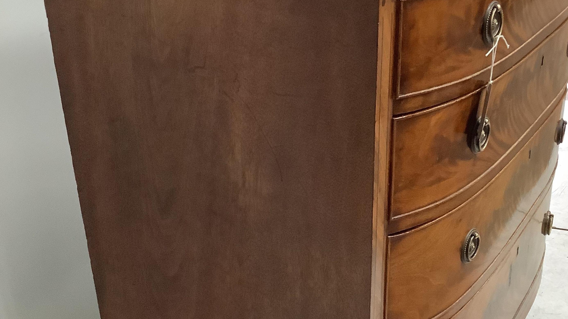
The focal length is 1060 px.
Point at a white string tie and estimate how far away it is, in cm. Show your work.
Pixel: (494, 55)
Edges: (487, 83), (501, 33)
Size in pixels = √((501 − 487)² + (83 − 33)²) = 52 px
Actual size ≈ 7.3 cm
Distance = focal length × actual size ÷ size in pixels = 1060 × 7.3 ÷ 52 = 148.8 cm
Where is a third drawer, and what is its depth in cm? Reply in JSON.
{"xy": [444, 238], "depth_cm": 155.2}
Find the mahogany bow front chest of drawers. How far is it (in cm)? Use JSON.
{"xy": [315, 167], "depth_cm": 140.9}
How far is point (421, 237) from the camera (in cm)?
150.2
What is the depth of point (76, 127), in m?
1.605
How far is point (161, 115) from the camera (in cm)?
151.0
